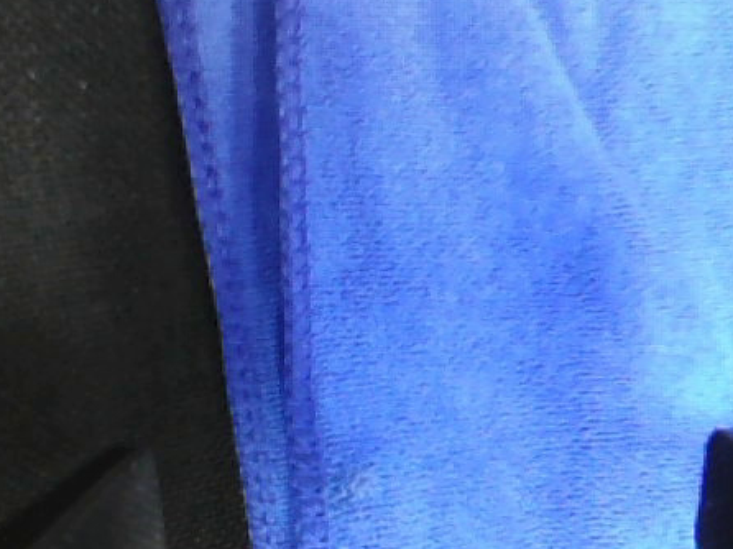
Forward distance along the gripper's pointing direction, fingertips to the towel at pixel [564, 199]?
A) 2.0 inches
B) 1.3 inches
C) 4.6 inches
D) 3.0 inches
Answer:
A)
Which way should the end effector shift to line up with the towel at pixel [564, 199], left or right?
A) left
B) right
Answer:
B)
